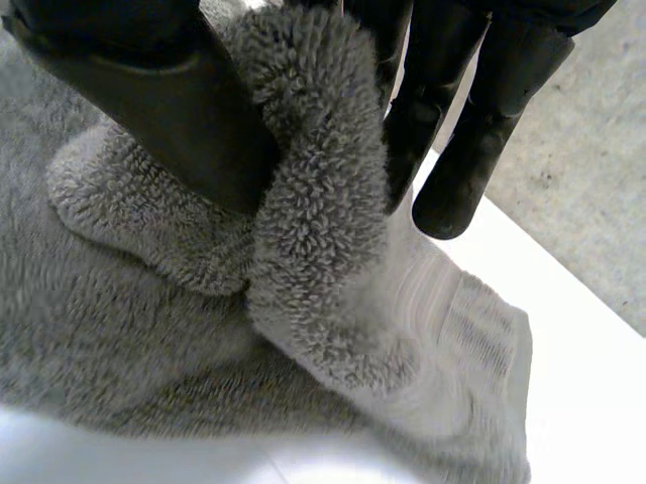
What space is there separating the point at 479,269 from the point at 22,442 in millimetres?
429

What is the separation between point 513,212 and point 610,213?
0.118m

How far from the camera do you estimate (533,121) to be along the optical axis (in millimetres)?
548

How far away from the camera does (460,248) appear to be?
467mm

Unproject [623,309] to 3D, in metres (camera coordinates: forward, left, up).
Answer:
(0.533, -0.411, -0.095)

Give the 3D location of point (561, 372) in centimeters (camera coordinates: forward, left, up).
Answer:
(40.1, -24.7, -13.7)

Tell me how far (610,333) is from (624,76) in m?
0.318

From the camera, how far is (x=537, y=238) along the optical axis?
1.883 feet

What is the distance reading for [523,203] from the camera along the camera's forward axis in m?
0.576

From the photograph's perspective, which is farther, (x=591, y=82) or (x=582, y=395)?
(x=591, y=82)

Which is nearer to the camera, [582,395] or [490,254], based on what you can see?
[582,395]

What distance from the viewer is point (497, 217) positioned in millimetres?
568

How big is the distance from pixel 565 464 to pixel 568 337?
0.153 meters

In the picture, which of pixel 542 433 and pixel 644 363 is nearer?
pixel 542 433

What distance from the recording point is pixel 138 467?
0.722ft

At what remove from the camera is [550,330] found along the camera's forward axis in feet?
1.447

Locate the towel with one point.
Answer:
[323,193]

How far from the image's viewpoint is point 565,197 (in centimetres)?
54.4
